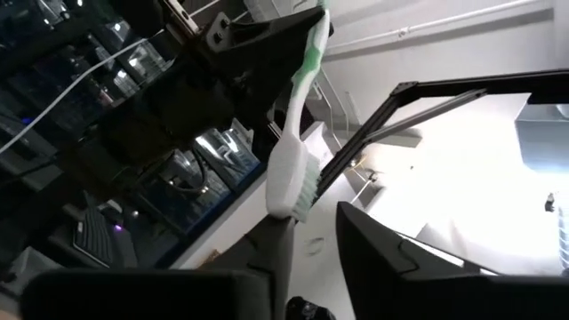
| depth of pixel (x=342, y=95) | 334 cm. |
| distance to pixel (x=433, y=212) minus distance to pixel (x=536, y=145) | 166 cm. |
| pixel (x=380, y=27) range from camera | 234 cm. |
| distance between pixel (x=342, y=95) and pixel (x=536, y=145) | 201 cm. |
| additional distance pixel (x=398, y=106) beyond pixel (x=129, y=190) | 58 cm. |
| pixel (x=381, y=64) distance from lens | 259 cm. |
| spatial distance pixel (x=398, y=106) to pixel (x=129, y=190) | 78 cm. |
